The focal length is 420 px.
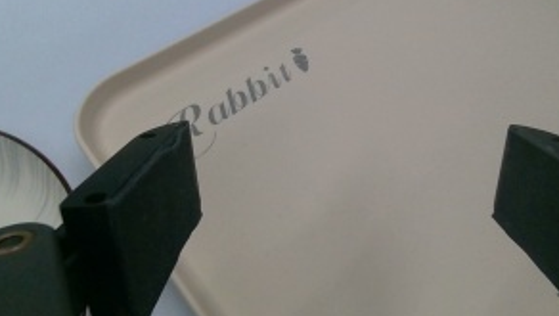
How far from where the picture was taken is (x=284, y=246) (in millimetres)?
186

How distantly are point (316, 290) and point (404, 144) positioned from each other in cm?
8.8

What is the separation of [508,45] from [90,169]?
25.0cm

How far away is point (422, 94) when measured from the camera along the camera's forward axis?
0.229m

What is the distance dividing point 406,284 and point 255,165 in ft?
0.296

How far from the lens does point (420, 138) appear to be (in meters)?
0.213

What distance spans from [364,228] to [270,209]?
0.044 m

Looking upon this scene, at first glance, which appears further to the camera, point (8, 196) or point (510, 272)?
point (8, 196)

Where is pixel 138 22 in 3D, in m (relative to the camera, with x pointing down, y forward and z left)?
(-0.087, 0.276, 0.089)

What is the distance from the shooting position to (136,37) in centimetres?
26.8

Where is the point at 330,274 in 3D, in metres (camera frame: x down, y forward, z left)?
(0.050, 0.178, -0.022)

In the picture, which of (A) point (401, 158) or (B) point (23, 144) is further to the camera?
(A) point (401, 158)

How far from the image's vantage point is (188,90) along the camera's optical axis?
23.8 cm

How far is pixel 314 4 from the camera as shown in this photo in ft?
0.902

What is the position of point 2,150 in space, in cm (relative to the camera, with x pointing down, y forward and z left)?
(-0.3, 19.2, 11.9)

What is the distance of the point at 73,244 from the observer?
76mm

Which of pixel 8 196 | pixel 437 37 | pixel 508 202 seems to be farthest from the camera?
pixel 437 37

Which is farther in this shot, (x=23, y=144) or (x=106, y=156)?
(x=106, y=156)

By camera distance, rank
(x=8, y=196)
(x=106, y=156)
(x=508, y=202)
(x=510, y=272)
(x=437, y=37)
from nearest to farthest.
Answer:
1. (x=508, y=202)
2. (x=510, y=272)
3. (x=8, y=196)
4. (x=106, y=156)
5. (x=437, y=37)

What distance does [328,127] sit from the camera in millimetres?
219

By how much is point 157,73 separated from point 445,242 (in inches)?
7.02

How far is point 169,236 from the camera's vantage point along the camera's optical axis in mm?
94

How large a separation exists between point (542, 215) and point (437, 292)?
96 millimetres
